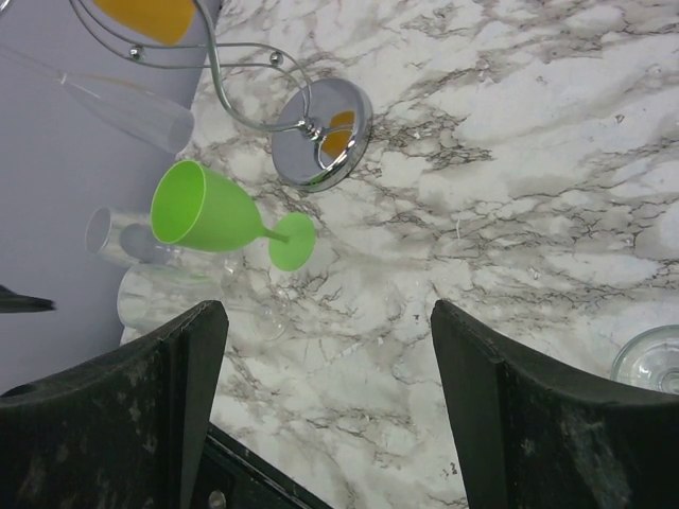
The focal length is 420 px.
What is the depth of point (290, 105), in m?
0.54
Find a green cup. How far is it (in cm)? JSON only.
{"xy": [202, 211], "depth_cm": 36.7}
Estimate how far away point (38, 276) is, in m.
0.63
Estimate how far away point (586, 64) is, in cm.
36.5
